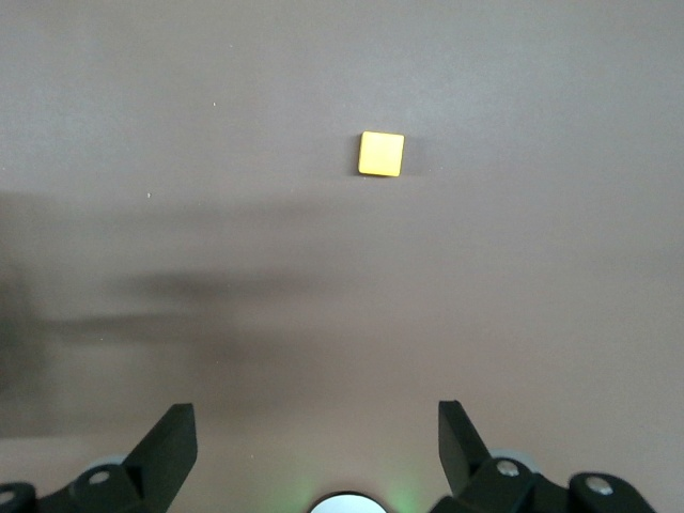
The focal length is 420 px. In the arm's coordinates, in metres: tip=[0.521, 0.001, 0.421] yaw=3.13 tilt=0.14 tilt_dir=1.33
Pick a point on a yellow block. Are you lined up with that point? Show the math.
Yellow block: pixel (381, 149)
Where the gripper would land: (342, 225)
Error right in the image ≈ 0.050 m
Error up in the image ≈ 0.104 m
Image right, in the arm's axes = (cos(yaw), sin(yaw)) = (cos(3.13), sin(3.13)) = (-1.000, 0.012)
Image up, in the arm's axes = (-sin(yaw), cos(yaw)) = (-0.012, -1.000)
Move = error right · image right + error up · image up = 0.050 · (-1.000, 0.012) + 0.104 · (-0.012, -1.000) = (-0.051, -0.103) m
Target = tip + move = (0.521, 0.001) + (-0.051, -0.103) = (0.470, -0.102) m
Distance to move = √((-0.051)² + (-0.103)²) = 0.115 m
Lined up (within 0.02 m)? 0.115 ≥ 0.02, so no
